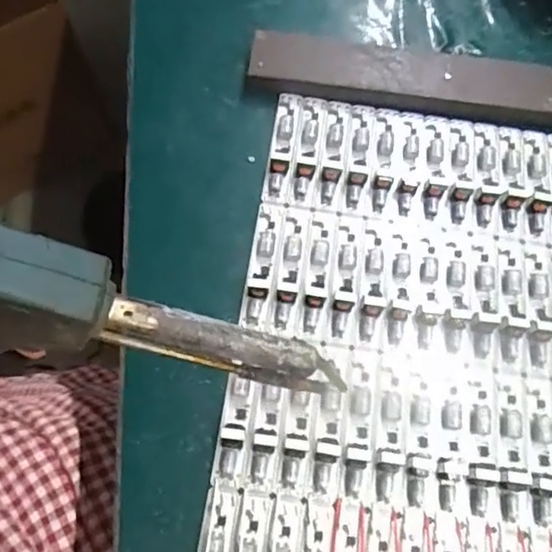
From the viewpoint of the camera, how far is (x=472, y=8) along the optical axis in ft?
1.30

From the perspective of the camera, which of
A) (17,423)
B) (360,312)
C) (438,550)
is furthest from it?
(17,423)

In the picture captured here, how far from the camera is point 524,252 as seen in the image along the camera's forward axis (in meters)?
0.34

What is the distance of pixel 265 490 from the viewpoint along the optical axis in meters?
0.29

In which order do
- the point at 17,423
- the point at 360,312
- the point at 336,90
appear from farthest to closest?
the point at 17,423 > the point at 336,90 > the point at 360,312

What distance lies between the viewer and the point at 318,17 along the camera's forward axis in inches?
15.29

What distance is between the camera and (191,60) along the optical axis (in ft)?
1.24

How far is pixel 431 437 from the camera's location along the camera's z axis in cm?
30.3

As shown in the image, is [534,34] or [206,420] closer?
[206,420]

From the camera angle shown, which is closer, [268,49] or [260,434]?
[260,434]

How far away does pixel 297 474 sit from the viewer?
292mm

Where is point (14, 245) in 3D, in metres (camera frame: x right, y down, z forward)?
(-0.083, -0.010, 0.195)

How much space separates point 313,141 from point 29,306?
212mm

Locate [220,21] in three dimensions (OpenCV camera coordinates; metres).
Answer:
(-0.036, -0.167, 0.390)

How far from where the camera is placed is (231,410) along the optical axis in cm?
30.6

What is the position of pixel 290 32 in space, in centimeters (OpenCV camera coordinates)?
(0.9, -15.6, 37.9)

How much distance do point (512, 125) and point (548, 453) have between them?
18.9 centimetres

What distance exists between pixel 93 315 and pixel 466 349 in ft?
0.66

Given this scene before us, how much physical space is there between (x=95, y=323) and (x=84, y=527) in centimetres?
24.0

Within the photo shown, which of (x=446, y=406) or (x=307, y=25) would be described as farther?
(x=307, y=25)

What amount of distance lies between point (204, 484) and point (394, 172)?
196 millimetres

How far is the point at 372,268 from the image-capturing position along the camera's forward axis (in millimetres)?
330

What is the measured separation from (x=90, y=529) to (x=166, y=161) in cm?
22.5
